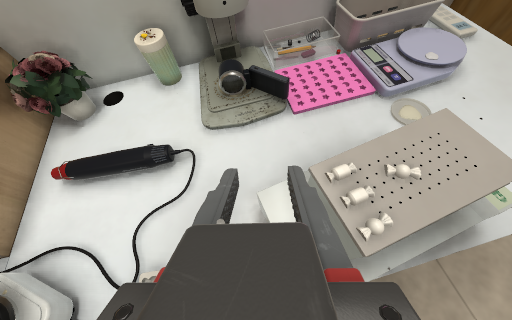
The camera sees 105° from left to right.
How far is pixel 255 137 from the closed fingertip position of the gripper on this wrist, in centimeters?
28.0

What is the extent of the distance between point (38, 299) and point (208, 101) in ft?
1.42

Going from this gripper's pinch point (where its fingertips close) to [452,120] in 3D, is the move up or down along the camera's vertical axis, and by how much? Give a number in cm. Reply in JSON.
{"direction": "up", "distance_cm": 5.9}

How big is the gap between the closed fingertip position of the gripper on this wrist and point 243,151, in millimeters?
261

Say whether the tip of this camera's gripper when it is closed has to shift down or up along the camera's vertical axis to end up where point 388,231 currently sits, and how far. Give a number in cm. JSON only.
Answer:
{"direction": "down", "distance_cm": 5.0}

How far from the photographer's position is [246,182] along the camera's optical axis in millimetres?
390

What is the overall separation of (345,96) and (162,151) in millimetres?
421

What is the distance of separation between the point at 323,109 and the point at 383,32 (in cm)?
28.3

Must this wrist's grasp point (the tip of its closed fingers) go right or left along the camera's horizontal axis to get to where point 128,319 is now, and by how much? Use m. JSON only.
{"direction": "left", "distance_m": 0.038}

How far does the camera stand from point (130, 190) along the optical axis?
0.40m

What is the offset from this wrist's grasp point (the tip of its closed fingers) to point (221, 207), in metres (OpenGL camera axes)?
(-0.026, -0.014, 0.055)

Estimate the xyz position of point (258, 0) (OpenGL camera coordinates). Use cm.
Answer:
(0.6, 40.1, -49.9)

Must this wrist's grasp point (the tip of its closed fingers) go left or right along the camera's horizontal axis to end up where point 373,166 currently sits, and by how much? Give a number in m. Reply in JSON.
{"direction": "right", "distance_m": 0.117}

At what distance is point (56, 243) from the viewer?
0.36 m

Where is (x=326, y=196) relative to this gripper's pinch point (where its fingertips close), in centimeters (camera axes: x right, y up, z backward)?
(6.5, -2.3, -3.1)

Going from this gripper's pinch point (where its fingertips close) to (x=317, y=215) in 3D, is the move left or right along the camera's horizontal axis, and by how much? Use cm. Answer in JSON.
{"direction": "right", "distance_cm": 2.5}

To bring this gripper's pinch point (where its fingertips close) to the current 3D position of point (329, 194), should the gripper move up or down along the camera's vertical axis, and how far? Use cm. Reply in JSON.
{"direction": "down", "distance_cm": 2.1}

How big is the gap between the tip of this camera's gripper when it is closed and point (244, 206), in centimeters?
21.4

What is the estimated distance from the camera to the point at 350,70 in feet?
1.68

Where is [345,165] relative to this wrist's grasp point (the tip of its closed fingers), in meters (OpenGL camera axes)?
(0.085, 0.008, -0.034)
